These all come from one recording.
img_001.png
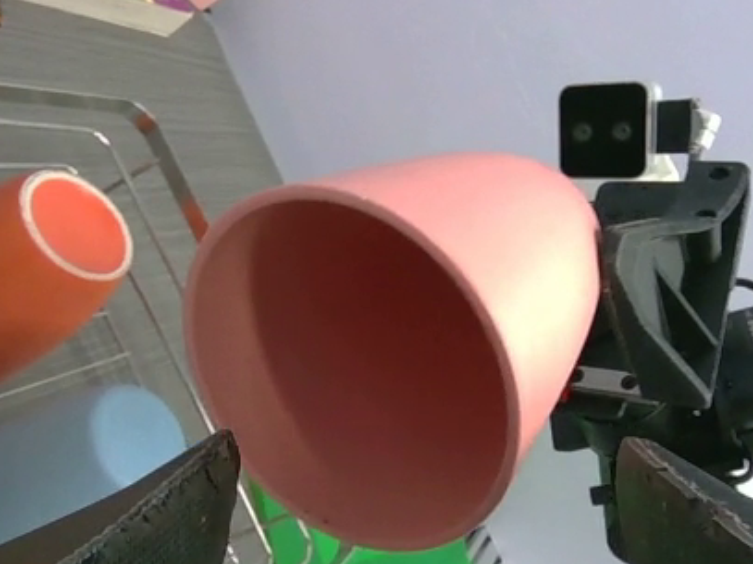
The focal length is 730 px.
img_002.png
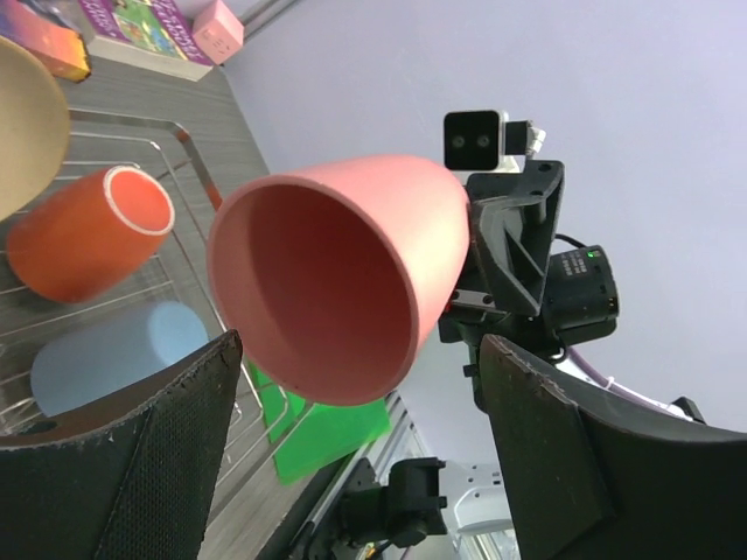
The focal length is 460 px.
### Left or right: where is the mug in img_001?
left

